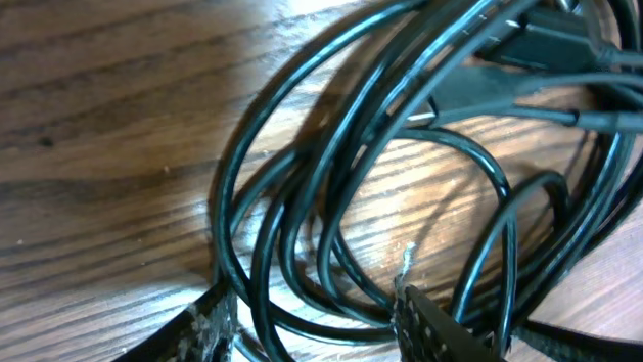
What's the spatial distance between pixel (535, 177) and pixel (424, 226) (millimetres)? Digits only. 51
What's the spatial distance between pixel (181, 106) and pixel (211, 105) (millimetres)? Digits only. 6
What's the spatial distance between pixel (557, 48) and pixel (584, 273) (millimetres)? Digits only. 155
